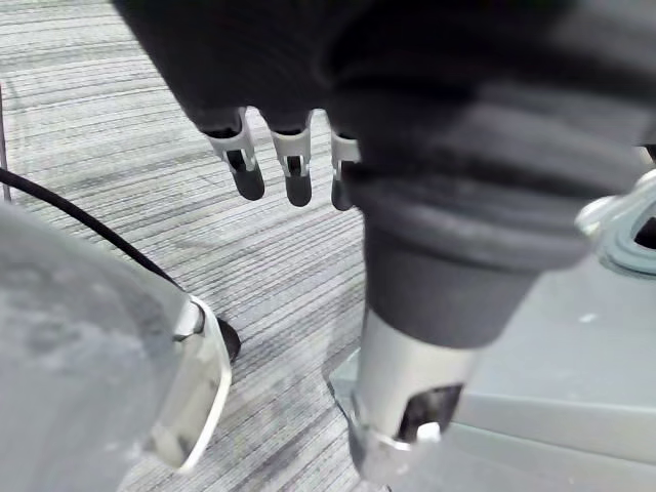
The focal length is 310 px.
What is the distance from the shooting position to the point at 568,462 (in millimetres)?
161

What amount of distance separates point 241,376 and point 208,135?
32.6 centimetres

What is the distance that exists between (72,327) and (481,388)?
0.732 ft

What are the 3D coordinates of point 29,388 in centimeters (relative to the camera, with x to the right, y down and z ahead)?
(-9.7, 4.2, 9.8)

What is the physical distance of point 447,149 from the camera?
0.162 feet

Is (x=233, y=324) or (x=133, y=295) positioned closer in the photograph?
(x=133, y=295)

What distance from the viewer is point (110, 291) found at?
0.380ft

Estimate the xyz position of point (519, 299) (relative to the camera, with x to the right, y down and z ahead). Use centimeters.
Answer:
(3.8, 0.9, 6.5)

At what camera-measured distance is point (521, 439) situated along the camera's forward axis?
18.3cm

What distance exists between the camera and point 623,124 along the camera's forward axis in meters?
0.046

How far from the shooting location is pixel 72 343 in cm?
10.5

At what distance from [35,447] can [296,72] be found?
0.140 m

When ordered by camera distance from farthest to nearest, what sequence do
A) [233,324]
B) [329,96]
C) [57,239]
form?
[233,324] → [57,239] → [329,96]

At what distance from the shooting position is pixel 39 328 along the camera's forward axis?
9.8 cm

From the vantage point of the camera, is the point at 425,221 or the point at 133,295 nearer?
the point at 425,221

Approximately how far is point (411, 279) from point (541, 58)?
3.9cm

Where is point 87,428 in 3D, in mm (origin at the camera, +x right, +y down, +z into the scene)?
(-91, 63, 114)

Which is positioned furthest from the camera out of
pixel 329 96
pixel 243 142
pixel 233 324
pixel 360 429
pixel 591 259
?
pixel 233 324

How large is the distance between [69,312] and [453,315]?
0.394ft

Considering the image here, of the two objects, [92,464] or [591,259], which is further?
[591,259]

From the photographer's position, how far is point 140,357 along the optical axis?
12.2 centimetres

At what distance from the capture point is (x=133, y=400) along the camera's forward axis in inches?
4.87

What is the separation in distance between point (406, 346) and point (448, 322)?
1.1 cm
